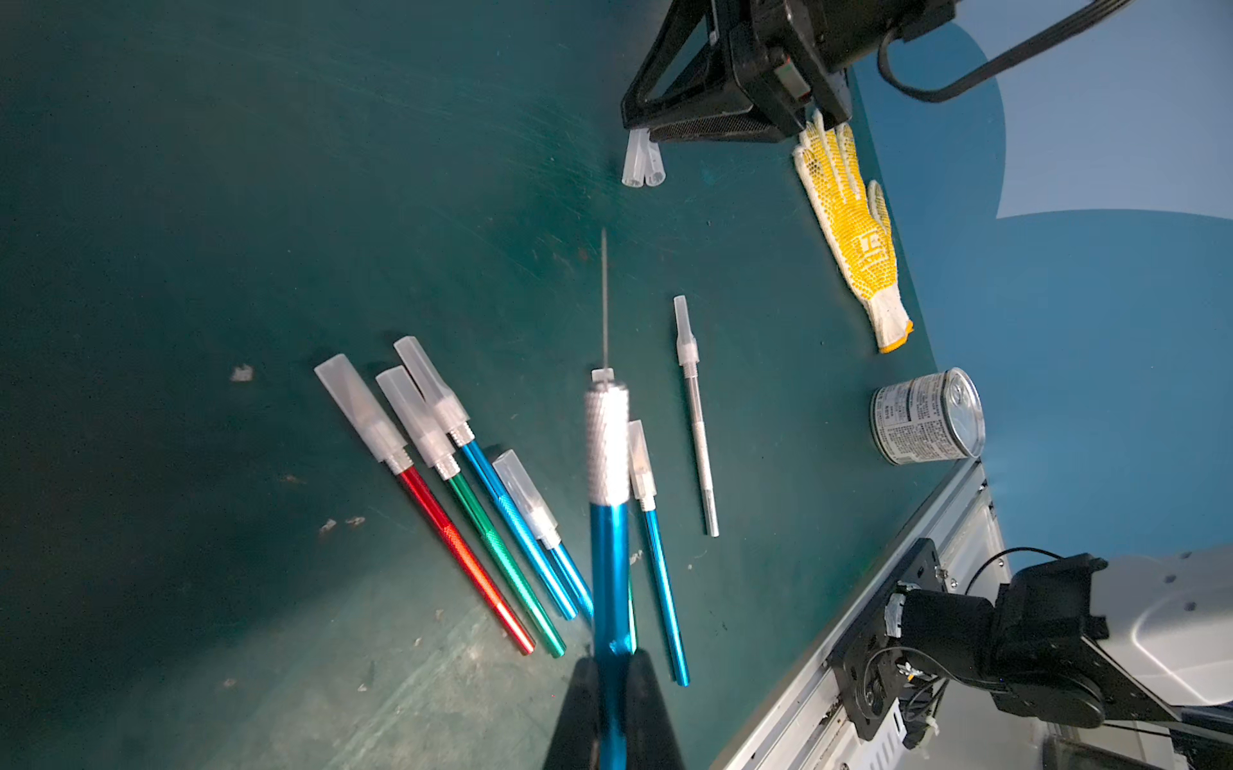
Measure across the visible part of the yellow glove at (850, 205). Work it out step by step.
Real size ≈ 21.7 cm
Edge pixels: (813, 120), (907, 337)
Apparent size = sqrt((907 - 813)^2 + (337 - 120)^2) = 236 px
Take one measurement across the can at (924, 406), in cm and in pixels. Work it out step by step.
Real size ≈ 7.0 cm
Edge pixels: (921, 377), (932, 460)
Apparent size = sqrt((932 - 921)^2 + (460 - 377)^2) = 84 px
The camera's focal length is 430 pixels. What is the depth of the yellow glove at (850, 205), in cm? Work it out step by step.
Distance from the camera = focal length * real size / apparent size = 430 * 21.7 / 236 = 39.5 cm
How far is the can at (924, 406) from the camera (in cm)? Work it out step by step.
Distance from the camera = focal length * real size / apparent size = 430 * 7.0 / 84 = 35.8 cm
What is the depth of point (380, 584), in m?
0.166
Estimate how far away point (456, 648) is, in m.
0.178
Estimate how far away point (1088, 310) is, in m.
0.427
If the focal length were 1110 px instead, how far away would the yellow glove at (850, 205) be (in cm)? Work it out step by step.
Distance from the camera = focal length * real size / apparent size = 1110 * 21.7 / 236 = 102.1 cm
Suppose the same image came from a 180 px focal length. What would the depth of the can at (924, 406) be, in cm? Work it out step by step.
Distance from the camera = focal length * real size / apparent size = 180 * 7.0 / 84 = 15.0 cm
